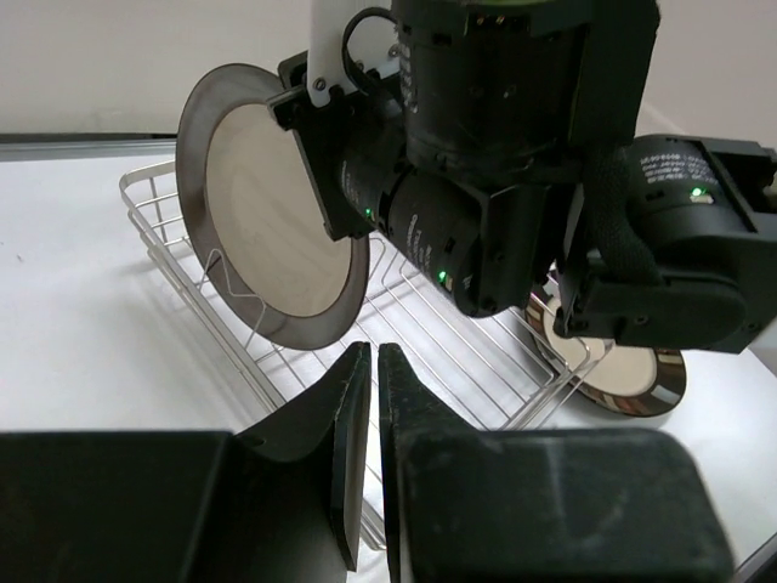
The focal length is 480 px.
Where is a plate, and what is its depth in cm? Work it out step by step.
Position in the image: (262, 245)
Opposite edges: (194, 90), (334, 342)
Span in the image = √((334 - 194)² + (342 - 90)²) = 288 px
Physical span ≈ 21.8 cm
Depth = focal length × physical span / span in the image = 480 × 21.8 / 288 = 36.3 cm
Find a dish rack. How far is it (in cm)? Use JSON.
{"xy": [483, 364], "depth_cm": 53.4}
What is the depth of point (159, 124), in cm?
62.7
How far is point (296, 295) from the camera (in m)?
0.368
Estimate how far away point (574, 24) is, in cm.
12.5
